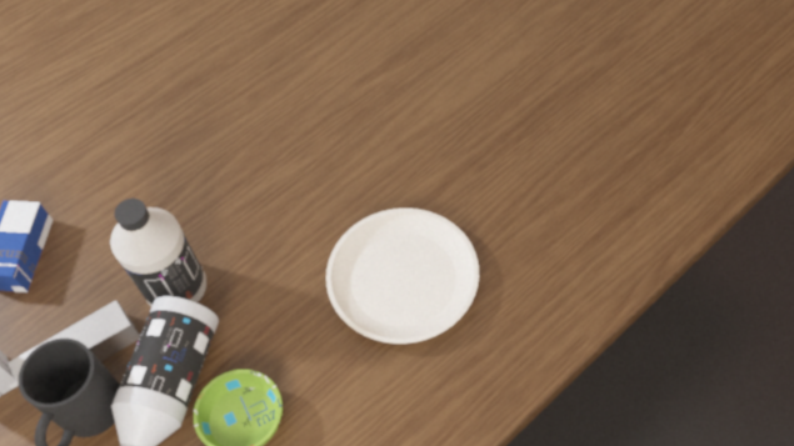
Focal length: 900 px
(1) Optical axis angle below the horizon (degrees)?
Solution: 59 deg.
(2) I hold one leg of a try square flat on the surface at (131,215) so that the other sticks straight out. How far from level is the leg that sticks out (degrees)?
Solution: 89 deg.
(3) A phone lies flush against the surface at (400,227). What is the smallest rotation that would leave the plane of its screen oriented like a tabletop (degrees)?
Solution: 22 deg.
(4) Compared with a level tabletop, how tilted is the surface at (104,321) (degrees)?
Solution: 0 deg.
